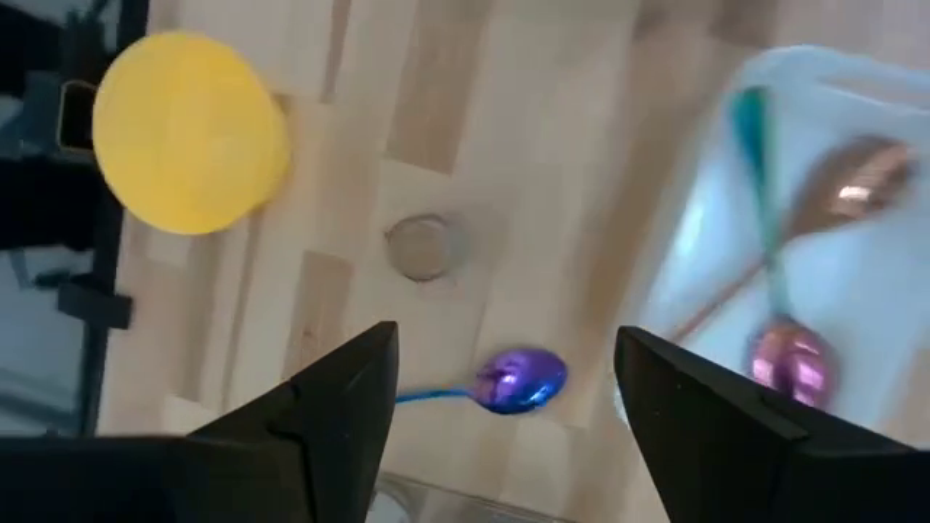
true width of the small round disc: 0.037 m.
Euclidean distance the white tray @ (858, 291) to the blue spoon @ (507, 381): 0.223 m.
